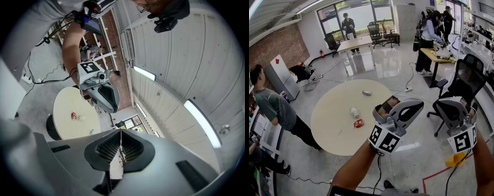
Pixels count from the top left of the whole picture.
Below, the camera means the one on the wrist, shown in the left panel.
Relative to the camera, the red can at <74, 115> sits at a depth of 0.64 metres.
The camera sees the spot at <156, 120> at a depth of 2.81 metres.
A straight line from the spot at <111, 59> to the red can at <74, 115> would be 3.22 metres long.
